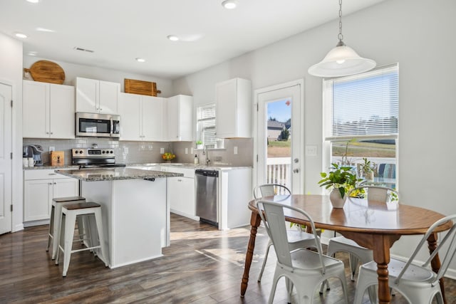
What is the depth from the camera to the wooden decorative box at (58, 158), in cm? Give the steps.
Edge pixels: (57, 150), (57, 166)
True span across the line of sight ≈ 25.8 cm
Apparent span = 166 − 150 = 16 px
Focal length ≈ 310 px
Distance from the camera = focal length × true span ÷ apparent span = 310 × 25.8 ÷ 16 = 499.9 cm
